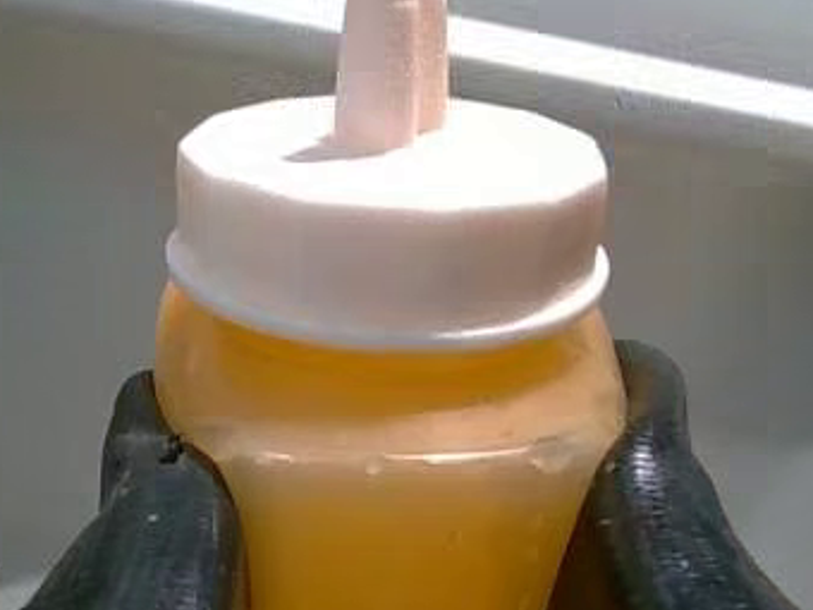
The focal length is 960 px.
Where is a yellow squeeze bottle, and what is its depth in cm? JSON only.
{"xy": [386, 355], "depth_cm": 6.7}
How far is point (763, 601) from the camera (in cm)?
6.3
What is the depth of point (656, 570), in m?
0.065
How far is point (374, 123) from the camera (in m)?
0.071
